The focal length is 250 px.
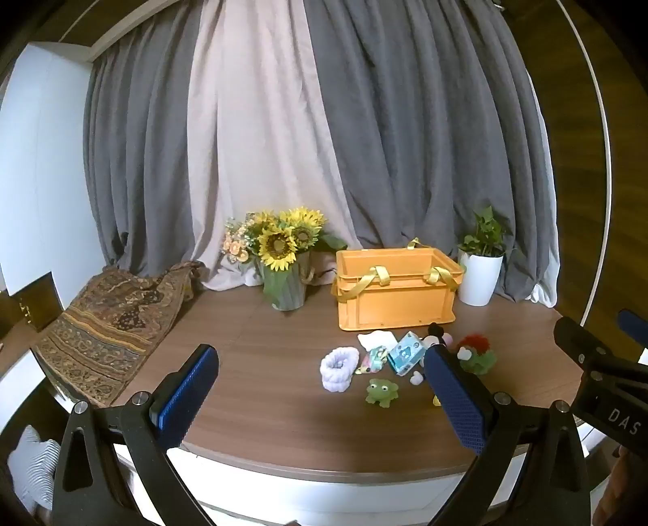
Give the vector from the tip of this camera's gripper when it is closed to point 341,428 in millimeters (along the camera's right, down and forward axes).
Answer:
(32, 198, 195)

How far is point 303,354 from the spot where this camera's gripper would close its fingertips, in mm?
396

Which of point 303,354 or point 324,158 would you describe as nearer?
point 303,354

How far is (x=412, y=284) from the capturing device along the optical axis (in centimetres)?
50.9

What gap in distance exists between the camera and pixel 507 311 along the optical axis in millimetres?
562

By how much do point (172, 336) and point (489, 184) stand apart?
0.98 meters

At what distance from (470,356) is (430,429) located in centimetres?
14.3

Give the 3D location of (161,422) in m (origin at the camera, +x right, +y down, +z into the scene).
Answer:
(-0.048, 0.045, 0.054)

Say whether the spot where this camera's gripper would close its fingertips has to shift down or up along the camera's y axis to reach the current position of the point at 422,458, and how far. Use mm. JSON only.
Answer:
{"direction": "down", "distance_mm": 219}

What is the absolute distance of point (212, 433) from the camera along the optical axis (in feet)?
1.01

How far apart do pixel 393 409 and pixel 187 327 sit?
55.5 centimetres

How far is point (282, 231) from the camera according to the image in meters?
0.53

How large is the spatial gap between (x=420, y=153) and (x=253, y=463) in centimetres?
81.8

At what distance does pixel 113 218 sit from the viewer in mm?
796

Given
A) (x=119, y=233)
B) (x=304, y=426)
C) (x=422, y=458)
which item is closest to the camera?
(x=422, y=458)

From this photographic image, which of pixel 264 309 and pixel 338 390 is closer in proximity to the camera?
pixel 338 390

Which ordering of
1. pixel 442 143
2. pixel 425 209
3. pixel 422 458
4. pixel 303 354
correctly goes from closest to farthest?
pixel 422 458 → pixel 303 354 → pixel 442 143 → pixel 425 209

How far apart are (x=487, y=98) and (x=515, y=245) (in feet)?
1.49

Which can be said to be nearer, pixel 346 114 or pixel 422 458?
pixel 422 458

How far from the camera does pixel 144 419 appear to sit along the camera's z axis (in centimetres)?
5.1

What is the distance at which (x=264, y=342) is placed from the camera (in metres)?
0.55

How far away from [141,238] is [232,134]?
54.3cm

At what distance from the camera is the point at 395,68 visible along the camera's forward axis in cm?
50.6

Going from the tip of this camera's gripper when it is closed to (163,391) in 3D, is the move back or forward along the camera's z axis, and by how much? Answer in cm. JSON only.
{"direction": "back", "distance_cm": 6.5}

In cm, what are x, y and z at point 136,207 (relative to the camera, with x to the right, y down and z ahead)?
(-68.3, -25.0, 71.4)

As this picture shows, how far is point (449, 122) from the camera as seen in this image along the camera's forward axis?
0.59m

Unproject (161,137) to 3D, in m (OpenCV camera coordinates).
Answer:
(-0.535, -0.460, 0.613)
